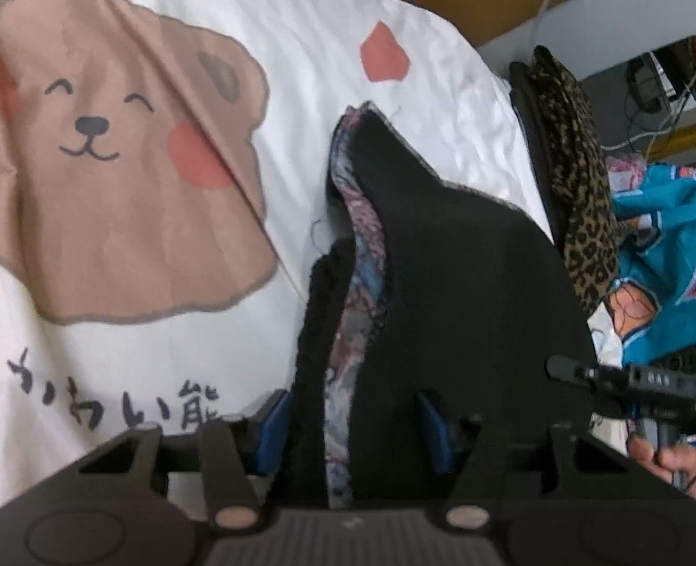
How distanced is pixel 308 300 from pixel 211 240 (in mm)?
52

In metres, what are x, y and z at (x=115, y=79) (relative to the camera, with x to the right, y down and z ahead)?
(-0.103, -0.092, 0.136)

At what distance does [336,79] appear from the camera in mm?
233

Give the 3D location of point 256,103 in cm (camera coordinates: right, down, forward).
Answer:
(-4.7, -9.3, 18.6)

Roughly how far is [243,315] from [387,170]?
0.360 feet

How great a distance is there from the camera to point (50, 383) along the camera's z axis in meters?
0.092

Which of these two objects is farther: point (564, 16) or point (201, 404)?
point (564, 16)

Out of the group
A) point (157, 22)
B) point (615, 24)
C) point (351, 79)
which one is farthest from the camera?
point (615, 24)

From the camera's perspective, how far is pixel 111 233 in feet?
0.422

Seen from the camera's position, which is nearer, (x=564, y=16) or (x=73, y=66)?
(x=73, y=66)

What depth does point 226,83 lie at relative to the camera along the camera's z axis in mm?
176

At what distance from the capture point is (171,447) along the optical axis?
0.277ft

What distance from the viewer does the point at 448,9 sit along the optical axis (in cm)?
37.1

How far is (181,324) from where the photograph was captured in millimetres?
140

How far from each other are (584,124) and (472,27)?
7.08 inches

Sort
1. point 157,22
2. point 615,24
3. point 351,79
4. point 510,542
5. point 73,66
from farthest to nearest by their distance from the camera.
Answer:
point 615,24 → point 351,79 → point 157,22 → point 73,66 → point 510,542

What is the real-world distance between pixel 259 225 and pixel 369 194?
0.055 meters

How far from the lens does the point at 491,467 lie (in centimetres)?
6.9

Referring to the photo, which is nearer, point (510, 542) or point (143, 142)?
point (510, 542)

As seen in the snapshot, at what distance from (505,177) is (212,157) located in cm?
27.3

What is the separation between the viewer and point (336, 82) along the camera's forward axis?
232mm

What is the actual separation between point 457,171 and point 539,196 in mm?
152

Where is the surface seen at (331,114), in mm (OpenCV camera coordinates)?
(-10, -100, 221)
